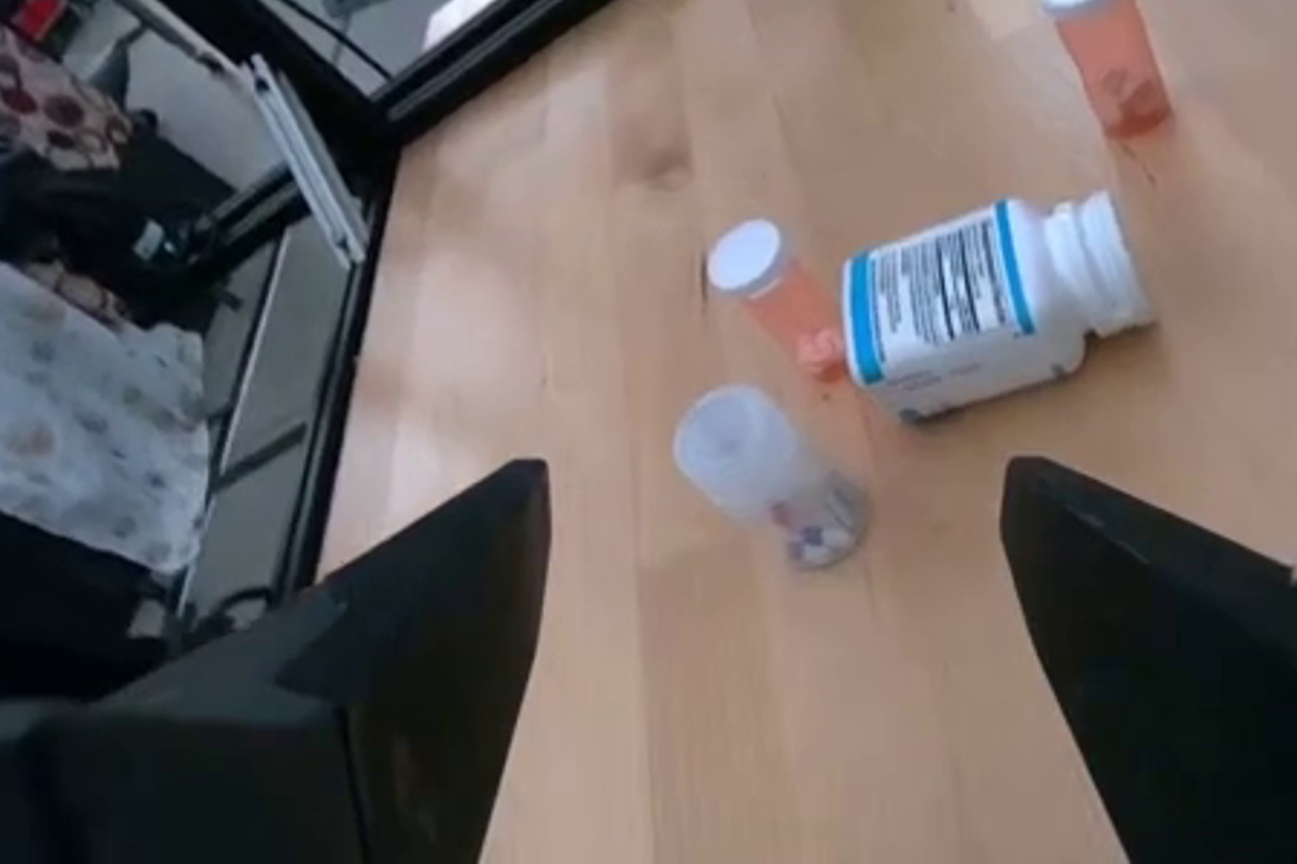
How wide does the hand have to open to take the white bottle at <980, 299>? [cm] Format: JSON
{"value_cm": 5.2}
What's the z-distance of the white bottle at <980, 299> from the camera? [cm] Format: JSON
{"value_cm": 26.3}
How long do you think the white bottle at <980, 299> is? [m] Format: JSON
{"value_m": 0.081}
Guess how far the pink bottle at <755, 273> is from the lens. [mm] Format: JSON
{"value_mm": 288}
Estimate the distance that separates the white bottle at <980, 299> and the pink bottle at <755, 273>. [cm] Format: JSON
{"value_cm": 6.7}
